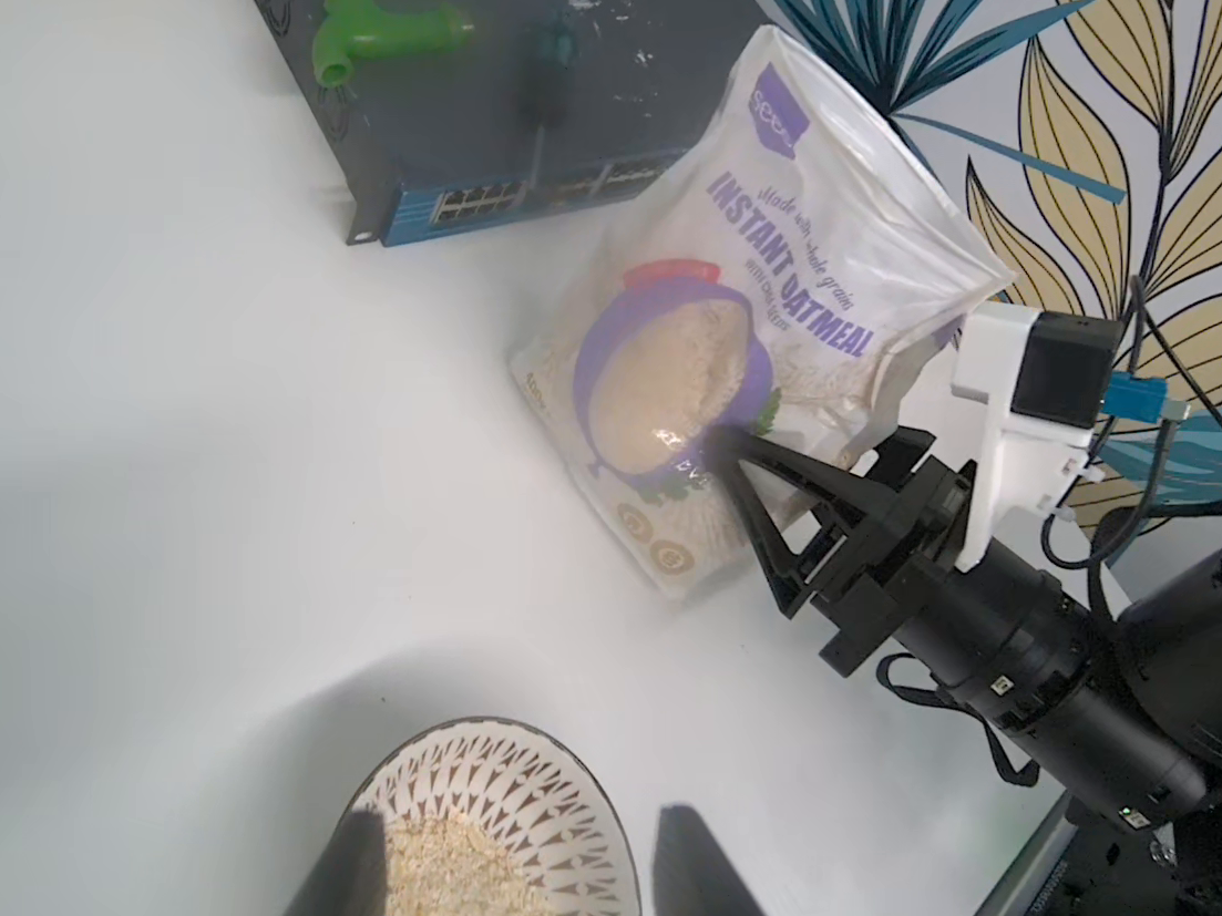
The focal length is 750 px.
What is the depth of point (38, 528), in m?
0.294
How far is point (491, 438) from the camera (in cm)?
40.0
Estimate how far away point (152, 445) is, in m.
0.326
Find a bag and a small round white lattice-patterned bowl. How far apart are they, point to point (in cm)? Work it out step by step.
Bag: pixel (766, 300), depth ≈ 30.7 cm
Small round white lattice-patterned bowl: pixel (492, 771), depth ≈ 28.4 cm
Offset across the image ≈ 20.5 cm
Depth offset = 30.7 − 28.4 = 2.3 cm
Total distance = √(offset across the image² + depth offset²) = √(20.5² + 2.3²) = 20.6 cm
